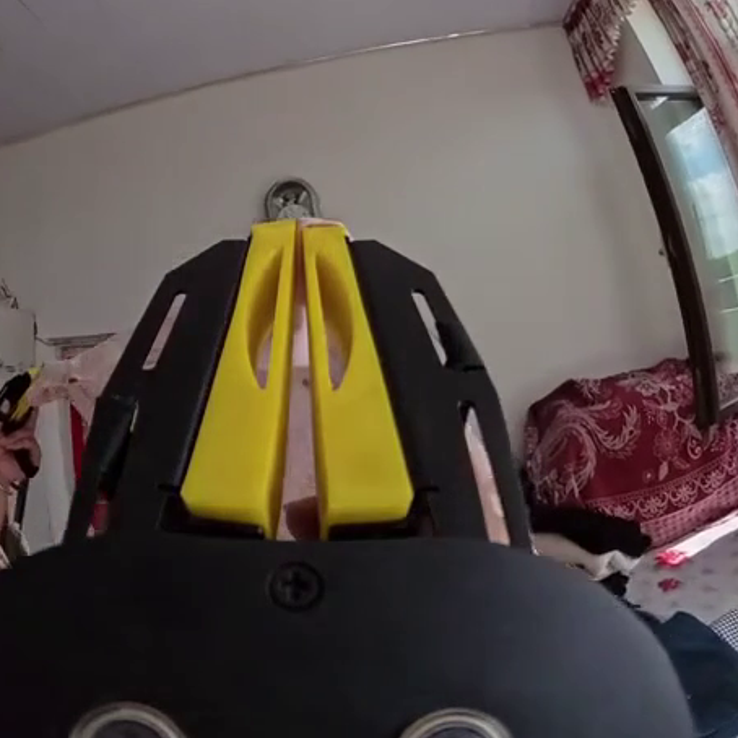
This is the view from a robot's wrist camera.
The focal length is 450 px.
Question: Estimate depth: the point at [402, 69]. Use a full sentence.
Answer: Relative to the camera, the point at [402, 69] sits at a depth of 238 cm.

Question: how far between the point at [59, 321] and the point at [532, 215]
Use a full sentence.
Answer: The segment joining the point at [59, 321] and the point at [532, 215] has a length of 308 cm.

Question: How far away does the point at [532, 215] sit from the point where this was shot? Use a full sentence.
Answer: The range from the camera to the point at [532, 215] is 239 cm.

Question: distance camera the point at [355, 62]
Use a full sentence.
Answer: The distance from the camera to the point at [355, 62] comes out to 240 cm.

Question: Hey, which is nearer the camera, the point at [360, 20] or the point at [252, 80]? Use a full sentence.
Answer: Of the point at [252, 80] and the point at [360, 20], the one nearer the lens is the point at [360, 20].

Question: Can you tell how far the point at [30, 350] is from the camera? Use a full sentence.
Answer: The point at [30, 350] sits 265 cm from the camera.

